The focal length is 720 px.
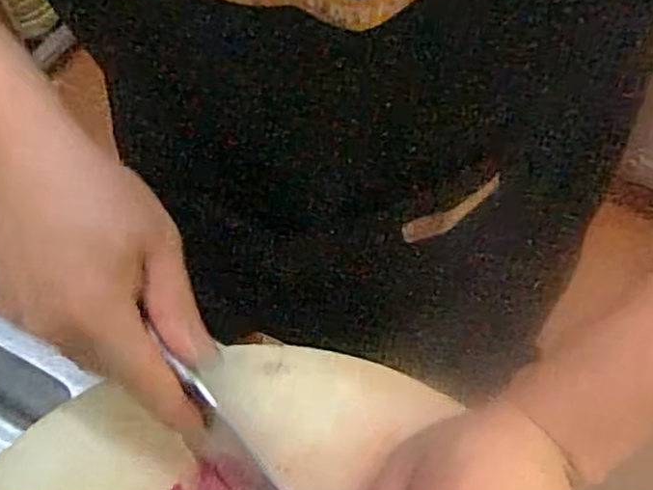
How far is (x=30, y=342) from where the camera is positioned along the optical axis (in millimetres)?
467

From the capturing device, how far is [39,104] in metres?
0.316

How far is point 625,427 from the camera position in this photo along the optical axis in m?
0.350

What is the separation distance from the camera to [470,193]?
0.448m

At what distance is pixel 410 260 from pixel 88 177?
0.212 metres

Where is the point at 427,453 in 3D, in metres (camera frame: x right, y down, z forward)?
(0.049, 0.102, 0.348)

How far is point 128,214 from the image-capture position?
31.9 cm

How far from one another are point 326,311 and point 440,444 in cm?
12.9

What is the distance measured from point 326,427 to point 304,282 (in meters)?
0.091

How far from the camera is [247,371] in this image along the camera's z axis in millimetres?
416

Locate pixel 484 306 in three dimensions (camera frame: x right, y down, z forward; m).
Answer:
(0.095, 0.038, 0.444)

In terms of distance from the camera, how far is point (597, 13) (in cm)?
39.8

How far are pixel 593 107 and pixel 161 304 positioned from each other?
26.0 centimetres

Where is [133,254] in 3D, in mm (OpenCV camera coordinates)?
(-87, 4, 314)

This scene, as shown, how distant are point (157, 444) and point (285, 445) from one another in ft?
0.241

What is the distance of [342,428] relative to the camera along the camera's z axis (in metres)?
0.413

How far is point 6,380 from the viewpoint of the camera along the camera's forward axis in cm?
73.5

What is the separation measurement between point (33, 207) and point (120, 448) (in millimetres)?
156
